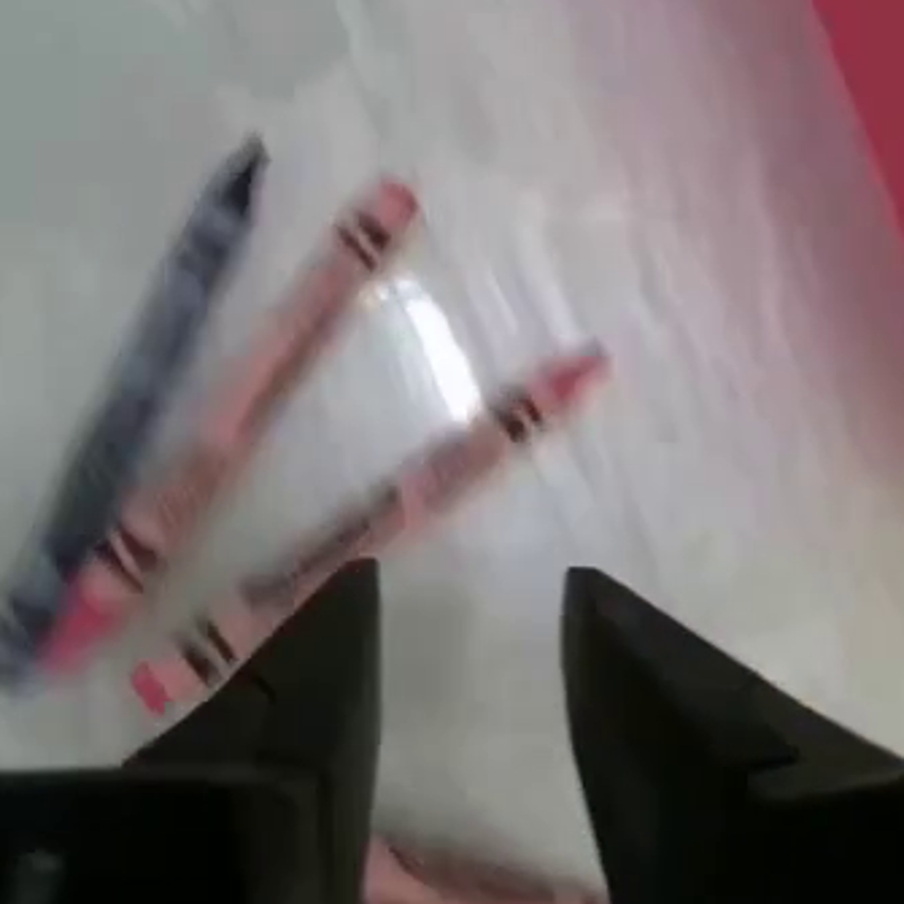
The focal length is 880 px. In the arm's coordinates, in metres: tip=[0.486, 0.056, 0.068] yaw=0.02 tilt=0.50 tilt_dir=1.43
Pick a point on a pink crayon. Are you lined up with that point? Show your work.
Pink crayon: pixel (130, 557)
Going straight down, the gripper lands at: (427, 600)
Offset right in the image ~ -0.047 m
Offset up in the image ~ 0.007 m
Image right, in the arm's axes = (cos(yaw), sin(yaw)) = (cos(0.02), sin(0.02)) = (1.000, 0.020)
Image up, in the arm's axes = (-sin(yaw), cos(yaw)) = (-0.020, 1.000)
Move = offset right * image right + offset up * image up = -0.047 * (1.000, 0.020) + 0.007 * (-0.020, 1.000) = (-0.047, 0.006) m
Target = tip + move = (0.486, 0.056) + (-0.047, 0.006) = (0.439, 0.062) m
Distance to move = sqrt((-0.047)**2 + 0.006**2) = 0.047 m
Lined up (within 0.02 m)? 0.047 >= 0.02, so no
